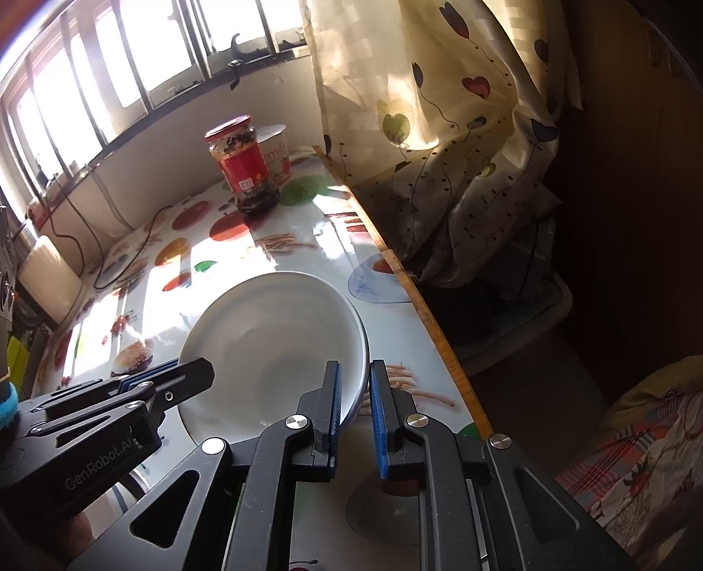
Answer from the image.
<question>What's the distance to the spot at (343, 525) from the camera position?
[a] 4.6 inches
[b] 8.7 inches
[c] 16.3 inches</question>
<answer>a</answer>
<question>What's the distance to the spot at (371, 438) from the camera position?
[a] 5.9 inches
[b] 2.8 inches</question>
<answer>a</answer>
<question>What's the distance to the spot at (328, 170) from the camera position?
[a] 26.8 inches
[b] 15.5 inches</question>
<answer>b</answer>
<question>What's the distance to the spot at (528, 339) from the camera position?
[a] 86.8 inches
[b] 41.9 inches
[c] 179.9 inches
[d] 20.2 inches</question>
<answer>d</answer>
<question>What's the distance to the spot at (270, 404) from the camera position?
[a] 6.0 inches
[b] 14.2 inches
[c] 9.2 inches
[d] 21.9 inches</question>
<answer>a</answer>
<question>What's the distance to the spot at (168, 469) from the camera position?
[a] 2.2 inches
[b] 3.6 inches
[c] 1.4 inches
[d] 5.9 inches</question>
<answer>d</answer>
